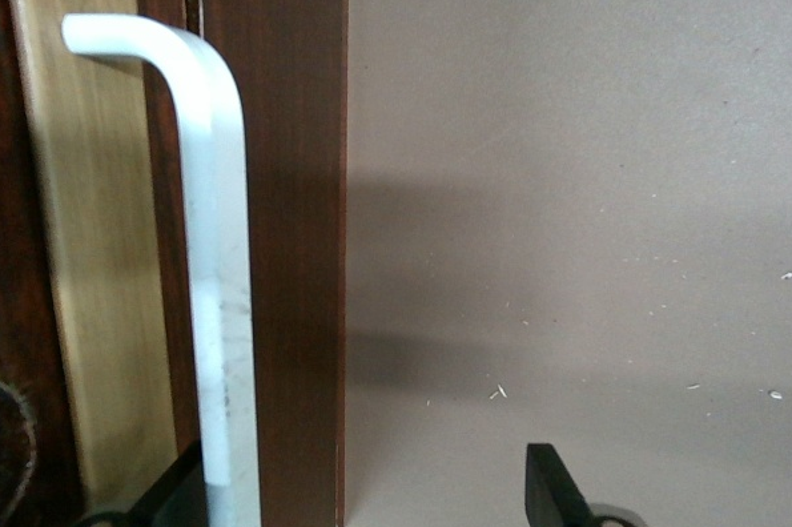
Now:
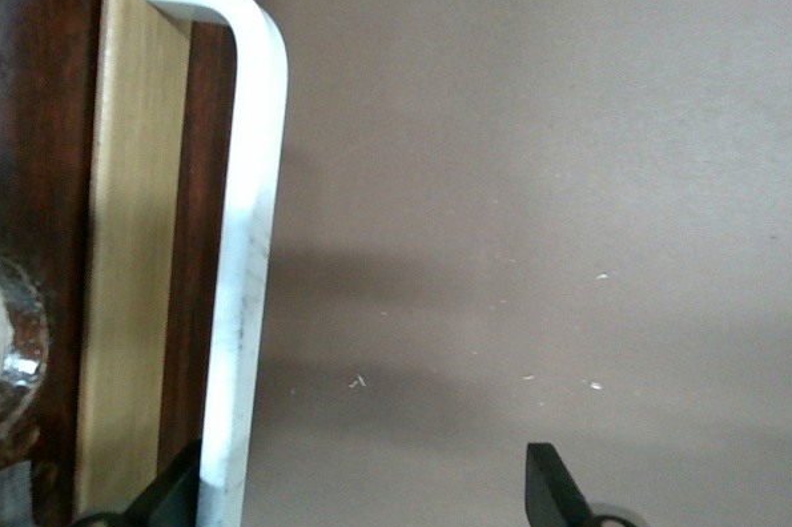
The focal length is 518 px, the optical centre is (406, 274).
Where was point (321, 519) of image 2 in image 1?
[463, 525]
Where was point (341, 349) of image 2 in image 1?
[478, 360]
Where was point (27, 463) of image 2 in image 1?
moved
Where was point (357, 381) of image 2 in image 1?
[497, 392]
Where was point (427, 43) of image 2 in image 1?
[570, 13]
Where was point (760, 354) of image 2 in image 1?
out of view
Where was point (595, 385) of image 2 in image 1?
[775, 394]
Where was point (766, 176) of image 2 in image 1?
out of view
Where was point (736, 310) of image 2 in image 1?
out of view
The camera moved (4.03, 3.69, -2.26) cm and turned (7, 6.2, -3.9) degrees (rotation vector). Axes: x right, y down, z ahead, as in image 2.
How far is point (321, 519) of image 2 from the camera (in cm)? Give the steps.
Same point in image 1: (463, 525)
Lens distortion: small
With the camera's turn undone = (463, 525) rotated by (-7, -6.2, 3.9) degrees = (388, 609)
Disparity in y = 609 - 519 = 90 px
Pixels from centre = 609 - 274 = 335 px
Depth = (focal length · move down - pixels from centre · move ahead) / disparity = (518 · 3.69 - 335 · (-2.26)) / 90 = (1911.42 - (-757.1)) / 90 = 2668.52 / 90 = 29.7 cm
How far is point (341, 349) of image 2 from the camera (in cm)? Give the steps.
Same point in image 1: (478, 360)
Lens distortion: small
With the camera's turn undone = (478, 360) rotated by (-7, -6.2, 3.9) degrees = (414, 429)
Disparity in y = 429 - 349 = 80 px
Pixels from centre = 429 - 274 = 155 px
Depth = (focal length · move down - pixels from centre · move ahead) / disparity = (518 · 3.69 - 155 · (-2.26)) / 80 = (1911.42 - (-350.3)) / 80 = 2261.72 / 80 = 28.3 cm
